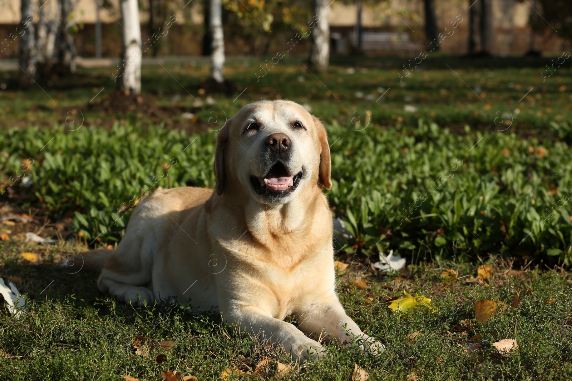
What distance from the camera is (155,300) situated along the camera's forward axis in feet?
12.2

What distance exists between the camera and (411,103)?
40.6 feet

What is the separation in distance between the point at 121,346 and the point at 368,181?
137 inches

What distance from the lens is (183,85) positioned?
14555 mm

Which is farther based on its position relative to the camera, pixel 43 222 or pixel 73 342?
pixel 43 222

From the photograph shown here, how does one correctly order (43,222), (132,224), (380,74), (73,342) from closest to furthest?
1. (73,342)
2. (132,224)
3. (43,222)
4. (380,74)

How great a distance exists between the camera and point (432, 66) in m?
19.7

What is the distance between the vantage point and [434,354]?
2.88m

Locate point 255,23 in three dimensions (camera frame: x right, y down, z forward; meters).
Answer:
(-1.55, -8.56, 27.11)

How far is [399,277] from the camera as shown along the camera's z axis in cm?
422

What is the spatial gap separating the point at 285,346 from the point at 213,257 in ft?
2.63

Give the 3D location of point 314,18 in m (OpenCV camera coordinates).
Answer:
(0.83, -5.07, 15.59)

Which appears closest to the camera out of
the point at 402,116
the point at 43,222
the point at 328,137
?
the point at 43,222

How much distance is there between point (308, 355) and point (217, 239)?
972 millimetres

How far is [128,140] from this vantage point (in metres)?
7.42

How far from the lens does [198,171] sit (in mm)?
5961

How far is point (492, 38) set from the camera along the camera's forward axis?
77.5ft

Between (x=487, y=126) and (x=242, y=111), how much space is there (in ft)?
22.9

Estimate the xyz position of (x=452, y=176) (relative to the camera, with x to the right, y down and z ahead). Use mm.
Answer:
(1908, -156, 6074)

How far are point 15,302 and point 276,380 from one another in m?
1.91

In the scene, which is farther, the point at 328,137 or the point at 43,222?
the point at 328,137

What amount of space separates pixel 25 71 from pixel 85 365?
1382cm

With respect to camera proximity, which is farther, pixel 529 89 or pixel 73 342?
pixel 529 89
